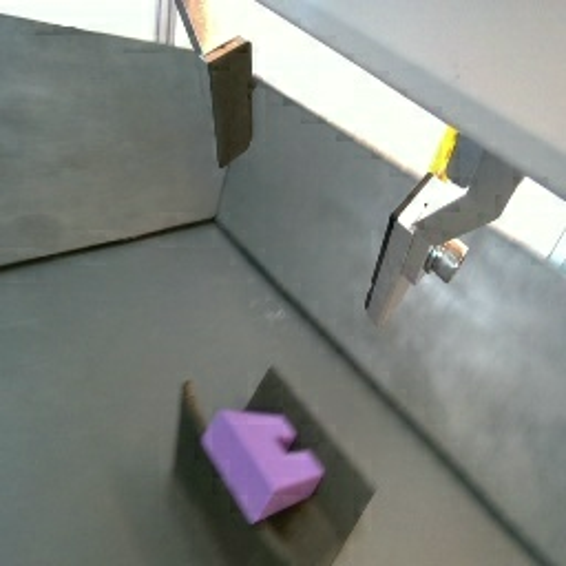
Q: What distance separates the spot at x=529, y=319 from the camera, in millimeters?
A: 368 mm
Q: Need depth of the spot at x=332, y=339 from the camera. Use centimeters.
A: 42.9 cm
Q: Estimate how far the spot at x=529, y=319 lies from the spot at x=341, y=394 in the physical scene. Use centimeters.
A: 21.0 cm
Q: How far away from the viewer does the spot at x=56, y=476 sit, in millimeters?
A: 249 mm
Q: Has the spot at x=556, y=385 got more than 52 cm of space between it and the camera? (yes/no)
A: no
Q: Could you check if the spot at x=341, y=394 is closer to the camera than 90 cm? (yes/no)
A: yes
